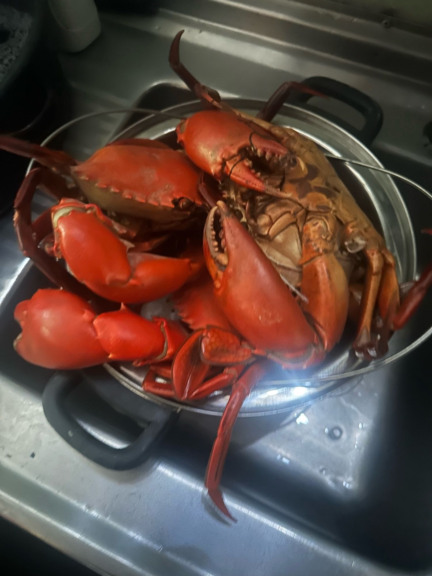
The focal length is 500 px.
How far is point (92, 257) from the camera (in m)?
0.393
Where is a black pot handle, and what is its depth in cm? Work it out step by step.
Location: (91, 442)
Edge pixels: (42, 402), (152, 448)
Size in the image = √((152 − 42)² + (448 − 402)²) = 119 px
Real size ≈ 10.5 cm
Depth = focal length × real size / size in the image = 500 × 10.5 / 119 = 44.1 cm
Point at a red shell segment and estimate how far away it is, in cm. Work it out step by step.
Location: (142, 174)
Edge pixels: (73, 167), (197, 182)
Size in the image = √((197 − 73)² + (182 − 167)²) = 125 px
Real size ≈ 10.7 cm
Depth = focal length × real size / size in the image = 500 × 10.7 / 125 = 42.8 cm
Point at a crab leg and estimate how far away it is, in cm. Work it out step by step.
Location: (227, 430)
Edge pixels: (210, 497), (256, 361)
Size in the image = √((256 − 210)² + (497 − 361)²) = 144 px
Real size ≈ 11.8 cm
Depth = focal length × real size / size in the image = 500 × 11.8 / 144 = 41.0 cm
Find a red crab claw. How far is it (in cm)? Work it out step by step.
Location: (88, 333)
Edge pixels: (20, 326), (182, 342)
Size in the image = √((182 − 20)² + (342 − 326)²) = 163 px
Real size ≈ 13.7 cm
Depth = focal length × real size / size in the image = 500 × 13.7 / 163 = 42.0 cm
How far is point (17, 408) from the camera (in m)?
0.488
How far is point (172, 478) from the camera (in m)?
0.462
